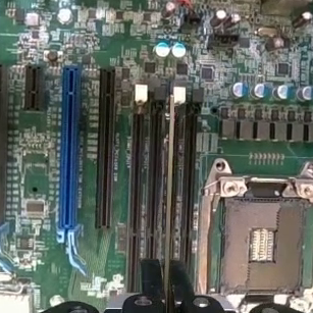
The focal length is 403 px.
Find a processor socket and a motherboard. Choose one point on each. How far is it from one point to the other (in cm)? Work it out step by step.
Processor socket: at (263, 230), depth ≈ 24.0 cm
Motherboard: at (33, 207), depth ≈ 23.1 cm
Difference across the image ≈ 13.6 cm
Depth difference = 24.0 - 23.1 = 0.9 cm
Straight-line distance = √(difference across the image² + depth difference²) = √(13.6² + 0.9²) = 13.6 cm
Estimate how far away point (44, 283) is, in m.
0.233
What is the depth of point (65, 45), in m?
0.229
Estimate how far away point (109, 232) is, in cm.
23.5
